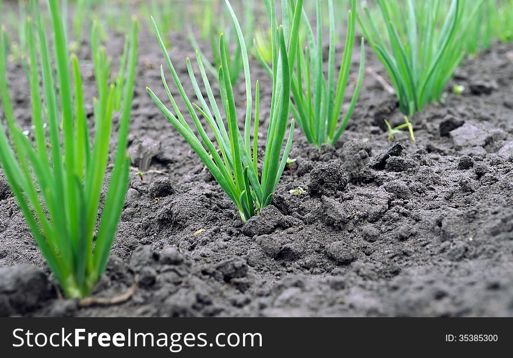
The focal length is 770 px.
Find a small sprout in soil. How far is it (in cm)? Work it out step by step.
Position in the image: (399, 128)
Opposite edges: (388, 129), (413, 129)
Apparent size = 413 - 388 = 25 px
Actual size ~ 3.5 cm
Distance from the camera = focal length * actual size / apparent size = 770 * 3.5 / 25 = 107.8 cm
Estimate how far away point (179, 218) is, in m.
0.96
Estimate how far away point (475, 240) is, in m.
0.85
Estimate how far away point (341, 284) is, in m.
0.83
